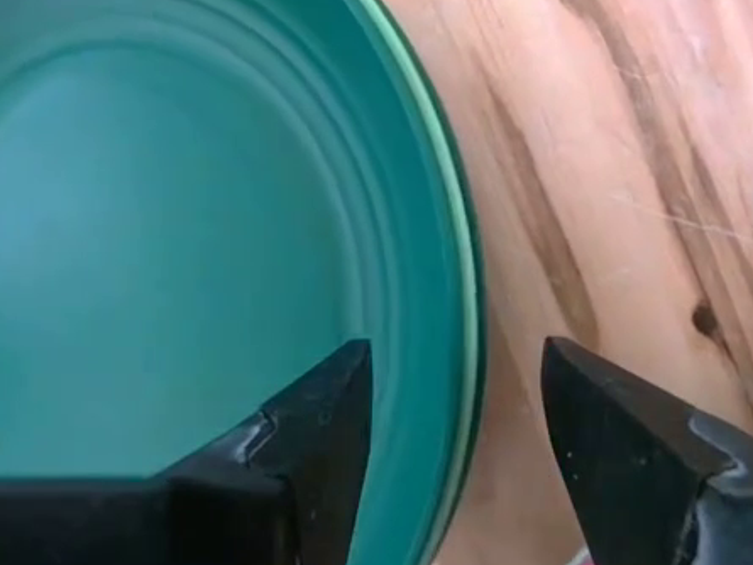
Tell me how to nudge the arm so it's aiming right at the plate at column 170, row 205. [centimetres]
Left by 8.9cm, up by 1.4cm.
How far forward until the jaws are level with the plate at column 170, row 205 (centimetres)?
Around 7.6cm.
